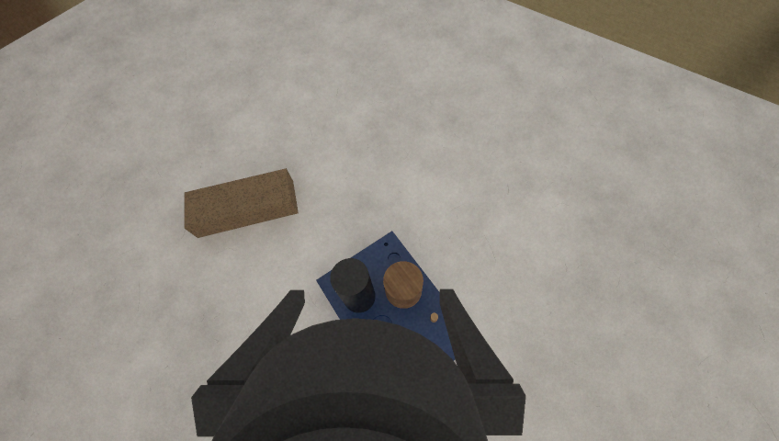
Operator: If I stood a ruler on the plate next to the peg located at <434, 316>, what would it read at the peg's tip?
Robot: about 1 cm
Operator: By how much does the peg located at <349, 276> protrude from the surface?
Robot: about 6 cm
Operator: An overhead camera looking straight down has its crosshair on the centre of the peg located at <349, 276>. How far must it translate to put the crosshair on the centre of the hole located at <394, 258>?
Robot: about 5 cm
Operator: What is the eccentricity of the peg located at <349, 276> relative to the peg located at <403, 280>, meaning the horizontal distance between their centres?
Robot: about 4 cm
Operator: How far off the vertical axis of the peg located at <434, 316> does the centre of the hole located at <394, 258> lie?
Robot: about 7 cm
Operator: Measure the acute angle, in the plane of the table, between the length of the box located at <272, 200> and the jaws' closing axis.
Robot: about 14°
